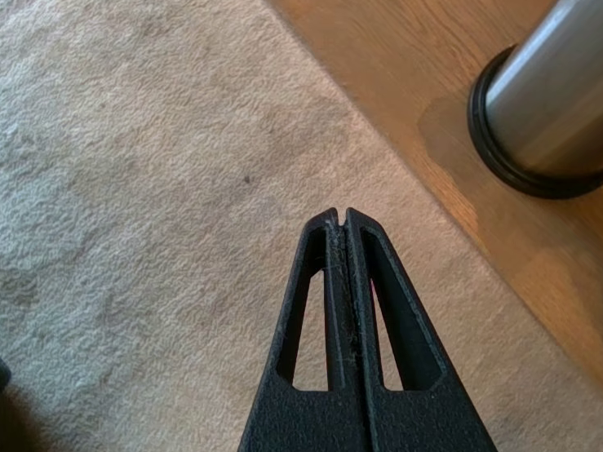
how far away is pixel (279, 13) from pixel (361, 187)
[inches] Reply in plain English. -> Measured point to point, pixel (361, 187) and pixel (279, 13) are 11.5 in apart.
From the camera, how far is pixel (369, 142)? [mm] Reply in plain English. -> The distance from the camera to pixel (369, 142) is 749 mm.
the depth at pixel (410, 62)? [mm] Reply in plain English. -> Measured from the camera, pixel (410, 62) is 787 mm away.
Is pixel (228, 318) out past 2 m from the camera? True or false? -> False
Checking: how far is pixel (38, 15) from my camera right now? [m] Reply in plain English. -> Pixel (38, 15) sits 0.785 m from the camera.
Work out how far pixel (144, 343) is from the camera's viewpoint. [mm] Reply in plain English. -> Looking through the camera, pixel (144, 343) is about 672 mm away.
